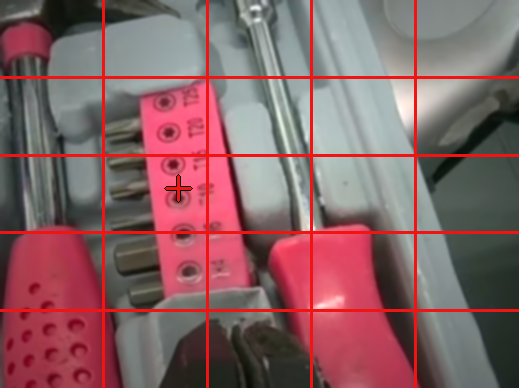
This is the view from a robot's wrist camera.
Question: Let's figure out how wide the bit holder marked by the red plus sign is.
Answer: 16 millimetres.

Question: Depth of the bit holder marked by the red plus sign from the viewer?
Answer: 117 millimetres.

